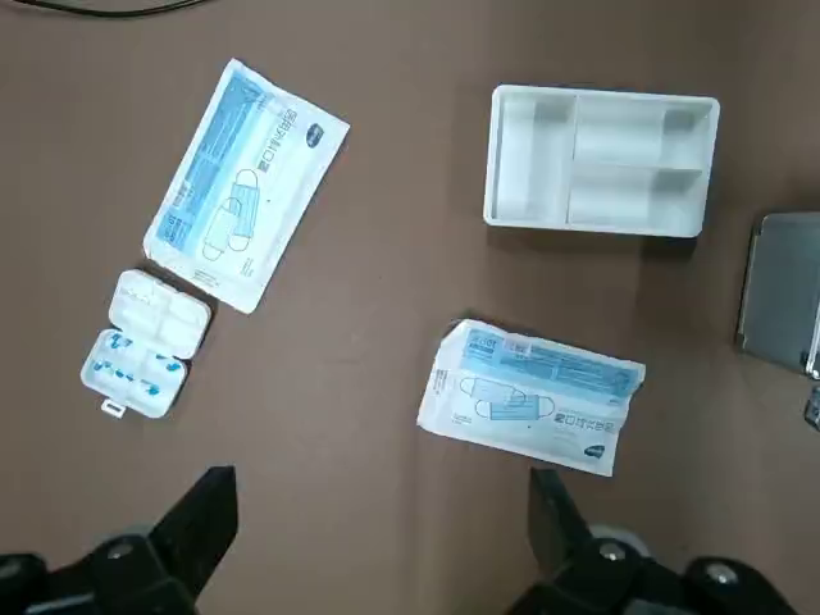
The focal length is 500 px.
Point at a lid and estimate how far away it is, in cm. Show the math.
Position in the image: (158, 314)
Endpoints: (115, 293), (201, 336)
Span in the image = sqrt((201 - 115)^2 + (336 - 293)^2) = 96 px
Actual span: about 11.1 cm
Depth = focal length * actual span / span in the image = 500 * 11.1 / 96 = 57.8 cm
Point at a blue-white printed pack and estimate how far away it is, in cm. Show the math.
Position in the image: (263, 147)
Endpoints: (191, 281), (289, 93)
Span in the image = sqrt((289 - 191)^2 + (281 - 93)^2) = 212 px
Actual span: about 24.0 cm
Depth = focal length * actual span / span in the image = 500 * 24.0 / 212 = 56.6 cm
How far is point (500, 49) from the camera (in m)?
0.537
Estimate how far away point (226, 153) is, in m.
0.550
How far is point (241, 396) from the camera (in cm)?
60.6
